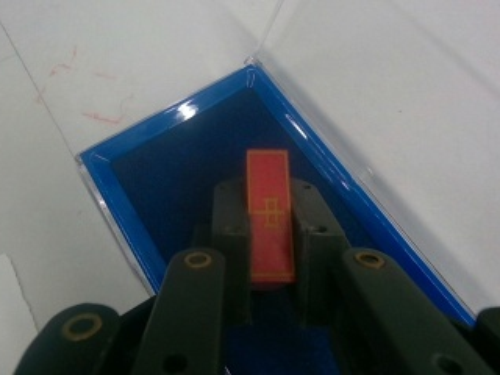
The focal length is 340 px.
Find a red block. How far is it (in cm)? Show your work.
Location: (267, 177)
Endpoints: (265, 151), (274, 285)
Apparent span = √((274 - 265)² + (285 - 151)²) = 134 px
Physical span ≈ 3.6 cm
Distance from the camera = focal length · physical span / apparent span = 340 · 3.6 / 134 = 9.1 cm
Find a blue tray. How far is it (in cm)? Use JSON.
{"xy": [155, 167], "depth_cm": 12.9}
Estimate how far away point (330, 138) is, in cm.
15.1
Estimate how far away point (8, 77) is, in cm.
16.2
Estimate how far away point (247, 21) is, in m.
0.18
